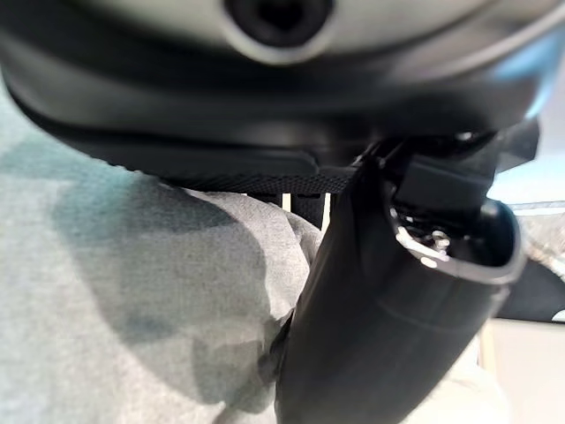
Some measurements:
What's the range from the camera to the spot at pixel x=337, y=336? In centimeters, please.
7.4 cm
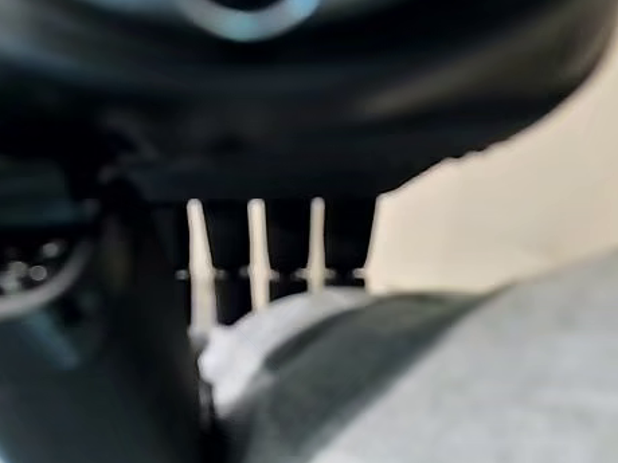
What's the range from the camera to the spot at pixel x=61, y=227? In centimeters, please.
6.0 cm
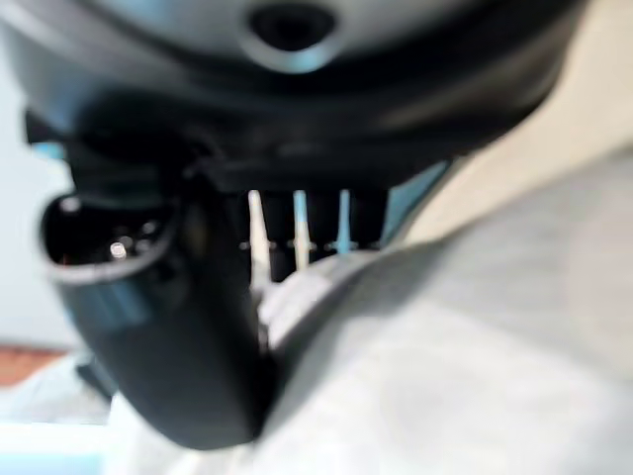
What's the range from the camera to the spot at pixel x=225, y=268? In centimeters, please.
6.5 cm
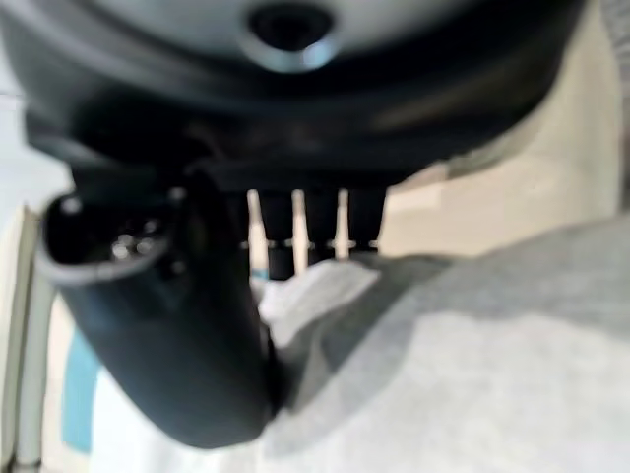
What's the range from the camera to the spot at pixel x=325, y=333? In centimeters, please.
8.8 cm
